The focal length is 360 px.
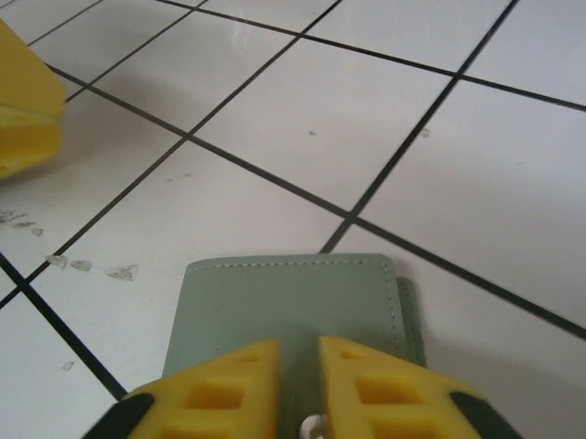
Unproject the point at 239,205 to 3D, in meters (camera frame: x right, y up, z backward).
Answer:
(-0.023, 0.008, -0.158)

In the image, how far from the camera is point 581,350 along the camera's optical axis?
4.17 inches

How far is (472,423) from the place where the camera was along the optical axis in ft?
0.179

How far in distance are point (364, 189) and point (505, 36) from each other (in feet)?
0.418

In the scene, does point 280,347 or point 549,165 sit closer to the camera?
point 280,347

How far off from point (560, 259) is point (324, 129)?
109mm

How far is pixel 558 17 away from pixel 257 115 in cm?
17.0

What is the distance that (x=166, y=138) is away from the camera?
0.625ft

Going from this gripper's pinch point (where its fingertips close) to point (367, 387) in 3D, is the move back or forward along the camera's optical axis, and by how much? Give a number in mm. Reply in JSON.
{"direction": "back", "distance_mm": 23}

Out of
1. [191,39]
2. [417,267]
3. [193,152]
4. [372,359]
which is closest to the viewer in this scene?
[372,359]

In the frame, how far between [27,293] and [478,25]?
10.33 inches

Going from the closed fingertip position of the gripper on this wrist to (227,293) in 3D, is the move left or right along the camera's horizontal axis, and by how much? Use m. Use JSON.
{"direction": "left", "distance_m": 0.024}

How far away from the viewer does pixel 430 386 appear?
0.065 meters

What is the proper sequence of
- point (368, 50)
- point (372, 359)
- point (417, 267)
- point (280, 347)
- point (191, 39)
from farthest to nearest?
point (191, 39)
point (368, 50)
point (417, 267)
point (280, 347)
point (372, 359)

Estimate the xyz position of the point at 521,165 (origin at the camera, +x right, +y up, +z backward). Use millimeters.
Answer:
(92, 23, -145)

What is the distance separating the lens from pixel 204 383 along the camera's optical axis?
2.77 inches

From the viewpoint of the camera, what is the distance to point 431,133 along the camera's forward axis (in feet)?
0.532

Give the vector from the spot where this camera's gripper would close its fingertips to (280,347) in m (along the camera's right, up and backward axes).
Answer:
(-0.006, -0.002, -0.012)

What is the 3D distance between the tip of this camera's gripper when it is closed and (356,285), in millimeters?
30

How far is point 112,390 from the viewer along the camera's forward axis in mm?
122

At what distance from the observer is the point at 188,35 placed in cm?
24.8

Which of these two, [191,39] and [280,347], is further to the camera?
[191,39]

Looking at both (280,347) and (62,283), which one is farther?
(62,283)

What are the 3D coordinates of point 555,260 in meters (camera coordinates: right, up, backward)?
(0.089, -0.013, -0.122)

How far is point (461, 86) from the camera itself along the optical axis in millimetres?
176

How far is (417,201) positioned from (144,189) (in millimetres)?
124

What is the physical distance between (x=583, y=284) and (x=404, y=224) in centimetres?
6.0
